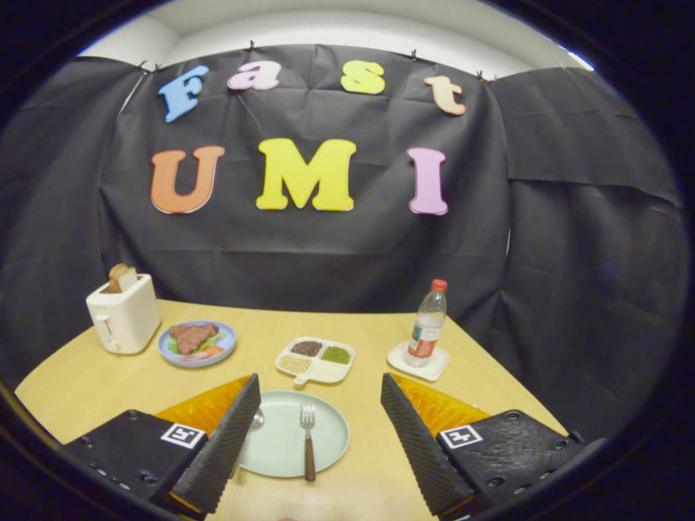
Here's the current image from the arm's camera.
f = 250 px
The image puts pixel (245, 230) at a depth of 826 mm.
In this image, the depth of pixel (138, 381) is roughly 288 mm.
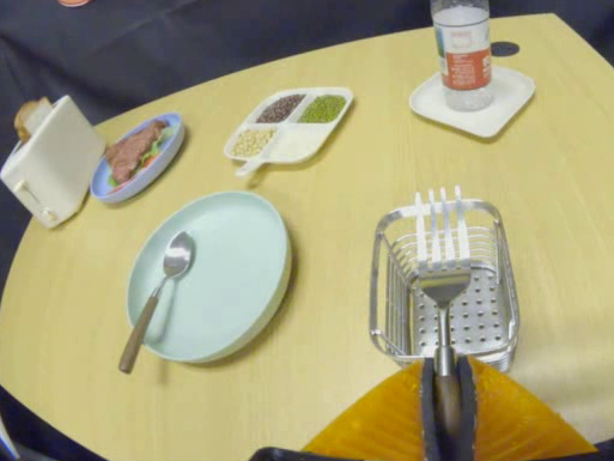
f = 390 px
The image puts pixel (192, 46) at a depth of 818 mm.
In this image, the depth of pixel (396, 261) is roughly 256 mm.
